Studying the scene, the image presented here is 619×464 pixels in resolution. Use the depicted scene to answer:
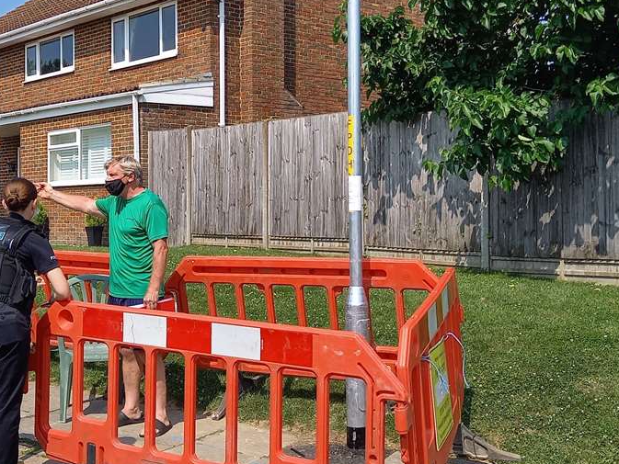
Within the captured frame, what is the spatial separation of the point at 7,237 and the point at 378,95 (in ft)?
27.9

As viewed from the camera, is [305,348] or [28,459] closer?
[305,348]

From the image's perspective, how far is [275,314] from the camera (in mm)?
8796

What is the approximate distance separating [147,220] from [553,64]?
628 centimetres

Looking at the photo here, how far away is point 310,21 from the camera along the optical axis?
821 inches

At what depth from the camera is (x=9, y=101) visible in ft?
83.5

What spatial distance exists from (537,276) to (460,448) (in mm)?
5221

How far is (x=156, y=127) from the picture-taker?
18.6 m

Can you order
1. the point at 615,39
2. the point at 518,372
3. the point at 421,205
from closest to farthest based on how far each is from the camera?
the point at 518,372
the point at 615,39
the point at 421,205

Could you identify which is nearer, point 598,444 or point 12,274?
point 12,274

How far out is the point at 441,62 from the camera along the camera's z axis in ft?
38.2

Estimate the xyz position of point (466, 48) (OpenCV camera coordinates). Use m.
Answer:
(1.92, -2.26, 11.59)

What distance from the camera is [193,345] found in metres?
4.90

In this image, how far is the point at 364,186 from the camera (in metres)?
13.4

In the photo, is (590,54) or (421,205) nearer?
(590,54)

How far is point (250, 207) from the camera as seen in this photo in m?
15.1

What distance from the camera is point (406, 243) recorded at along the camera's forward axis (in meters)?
12.8

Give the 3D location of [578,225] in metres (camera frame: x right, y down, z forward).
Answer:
(3.03, -0.08, 10.89)

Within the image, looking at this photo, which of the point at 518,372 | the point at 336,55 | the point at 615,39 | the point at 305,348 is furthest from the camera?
the point at 336,55

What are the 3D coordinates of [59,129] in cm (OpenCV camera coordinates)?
(-584, -240, 2137)

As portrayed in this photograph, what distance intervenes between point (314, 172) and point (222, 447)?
7942mm

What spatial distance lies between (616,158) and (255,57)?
1040cm

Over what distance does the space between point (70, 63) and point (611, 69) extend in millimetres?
16076
